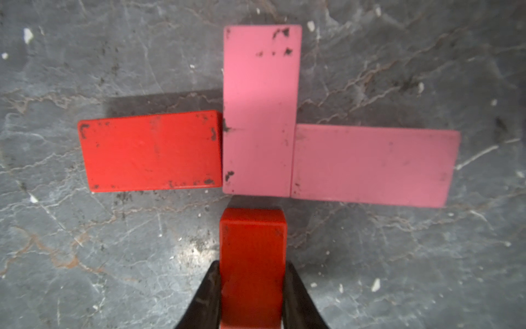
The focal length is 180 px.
**Which way and how far, horizontally and vertically, to line the fingers up with the small red painted rectangular block at (251, 250)? (in millimeters)**
1 to the left; 20 up

**What's the forward offset of the light pink flat rectangular block at (260, 114) from the fingertips along the tool axis? (in millimeters) Leave out the unit.**
11

**What's the left-right separation from the fingertips to the light pink flat rectangular block at (260, 114)? (in millimeters)**
2 to the right

